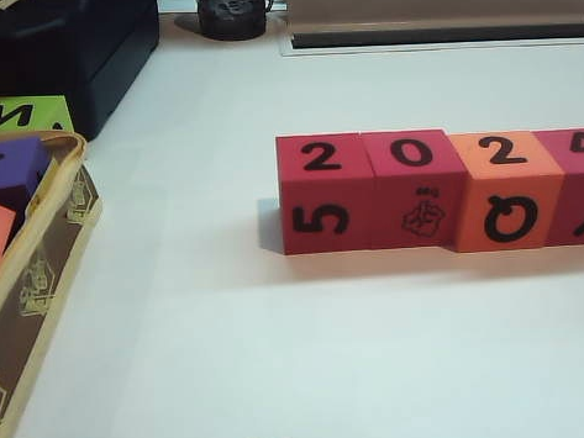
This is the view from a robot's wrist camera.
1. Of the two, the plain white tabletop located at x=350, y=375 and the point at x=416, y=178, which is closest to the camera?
The plain white tabletop located at x=350, y=375.
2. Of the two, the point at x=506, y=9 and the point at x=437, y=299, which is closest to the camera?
The point at x=437, y=299.
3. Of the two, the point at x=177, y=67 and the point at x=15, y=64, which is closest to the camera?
The point at x=15, y=64.
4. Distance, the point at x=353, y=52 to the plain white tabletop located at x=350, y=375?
Approximately 0.422m.
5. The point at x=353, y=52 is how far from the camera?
Approximately 0.592m.
